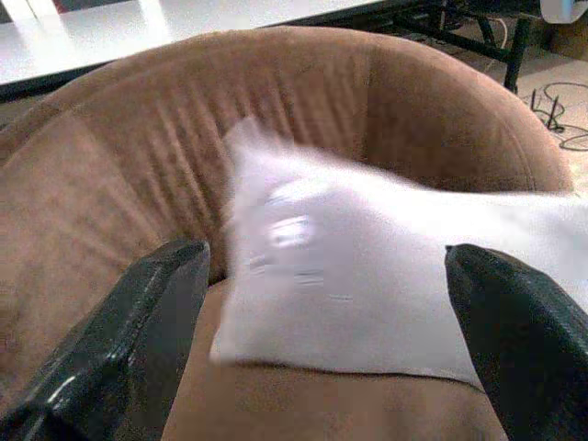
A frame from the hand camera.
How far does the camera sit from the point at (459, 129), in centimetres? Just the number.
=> 55.5
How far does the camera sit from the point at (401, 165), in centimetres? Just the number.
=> 61.7
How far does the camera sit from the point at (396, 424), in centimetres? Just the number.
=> 44.5
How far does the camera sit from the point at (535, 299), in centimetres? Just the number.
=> 7.0
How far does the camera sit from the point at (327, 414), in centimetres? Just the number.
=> 45.8
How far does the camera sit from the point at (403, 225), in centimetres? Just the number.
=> 35.3
